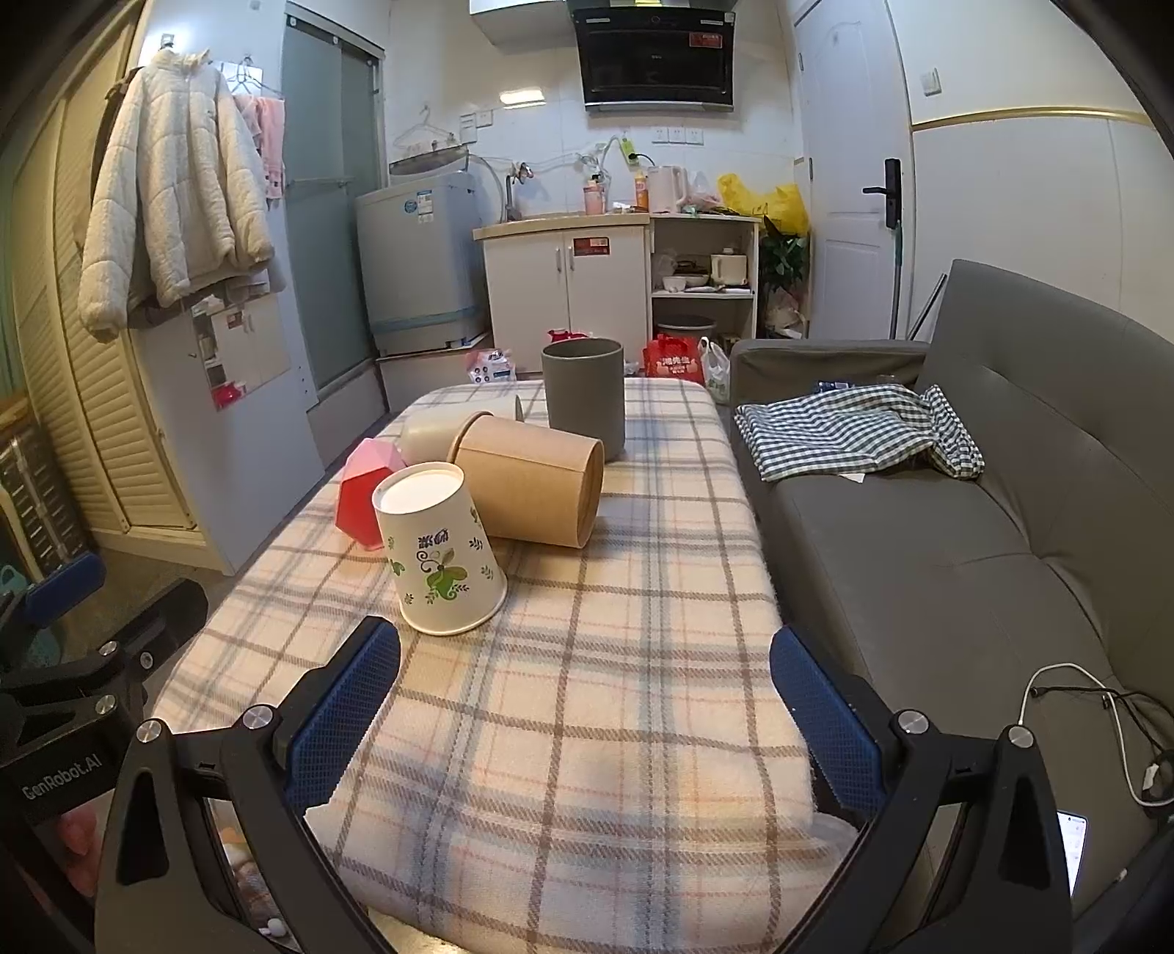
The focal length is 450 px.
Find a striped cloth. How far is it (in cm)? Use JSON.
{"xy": [588, 770], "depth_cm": 17.6}
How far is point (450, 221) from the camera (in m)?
1.604
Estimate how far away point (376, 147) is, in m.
1.657
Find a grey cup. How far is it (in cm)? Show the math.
Position in the image: (580, 369)
Edges: (546, 401), (623, 399)
Apparent size = √((623 − 546)² + (401 − 399)²) = 77 px
Actual size ≈ 6.7 cm
Depth = focal length × actual size ÷ apparent size = 450 × 6.7 ÷ 77 = 39.2 cm
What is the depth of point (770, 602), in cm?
25.4
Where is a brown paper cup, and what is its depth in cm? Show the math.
Position in the image: (536, 481)
Edges: (511, 538), (536, 426)
Apparent size = √((536 − 511)² + (538 − 426)²) = 115 px
Actual size ≈ 7.4 cm
Depth = focal length × actual size ÷ apparent size = 450 × 7.4 ÷ 115 = 29.0 cm
